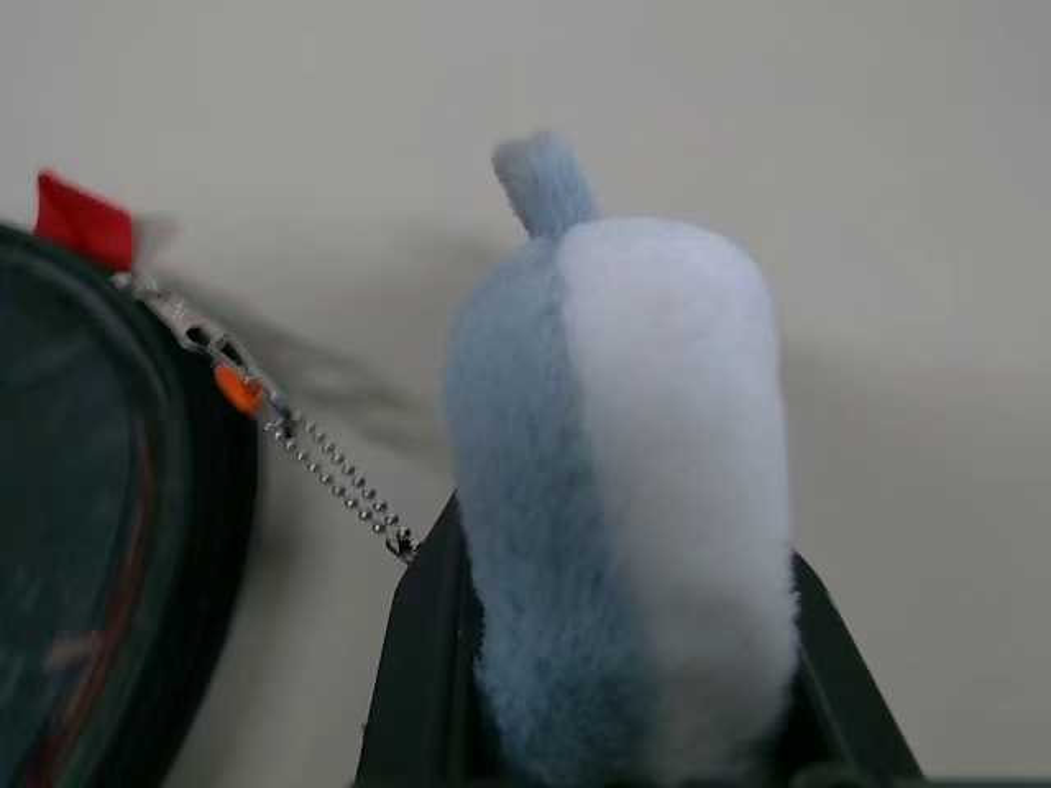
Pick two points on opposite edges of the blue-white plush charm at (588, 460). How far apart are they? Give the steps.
True size ≈ 3.4 cm
Opposite edges: (455, 472), (788, 444)
Size in pixels = √((788 - 455)² + (472 - 444)²) = 334 px
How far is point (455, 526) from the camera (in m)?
0.077
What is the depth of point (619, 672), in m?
0.058
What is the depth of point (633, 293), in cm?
6.4
